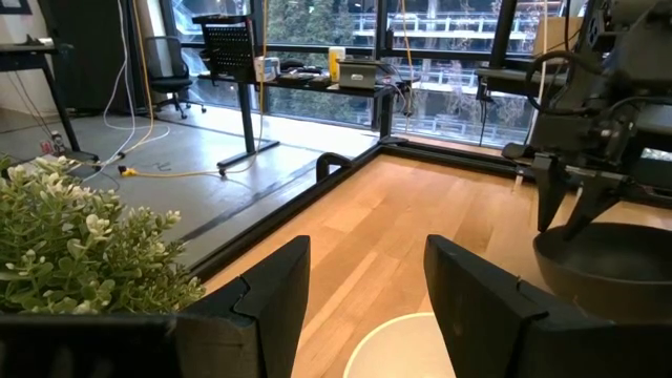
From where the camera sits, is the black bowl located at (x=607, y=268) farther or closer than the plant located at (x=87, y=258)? farther
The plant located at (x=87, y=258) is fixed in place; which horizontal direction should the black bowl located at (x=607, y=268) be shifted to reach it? left
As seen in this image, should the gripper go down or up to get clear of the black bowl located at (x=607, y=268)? up
